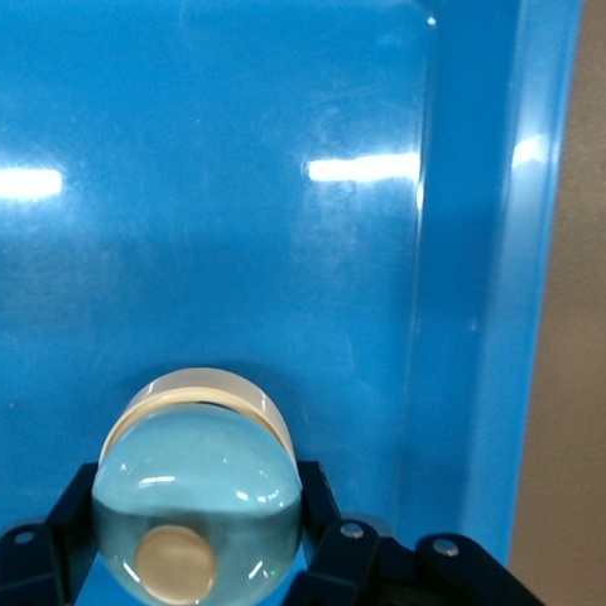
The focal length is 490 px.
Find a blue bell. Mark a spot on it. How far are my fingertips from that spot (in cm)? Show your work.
Where the fingertips would meet: pixel (200, 482), depth ~ 16.4 cm
Blue bell: pixel (198, 499), depth ~ 11.6 cm
Ahead = object depth - fingertip depth = 11.6 - 16.4 = -4.8 cm
Right of the fingertips ~ 0.3 cm
Down from the fingertips ~ -1.3 cm
Total distance = sqrt(ahead**2 + right**2 + down**2) = sqrt((-4.8)**2 + 0.3**2 + (-1.3)**2) = 5.0 cm
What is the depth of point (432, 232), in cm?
14.6
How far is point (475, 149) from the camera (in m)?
0.130
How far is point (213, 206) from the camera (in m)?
0.153
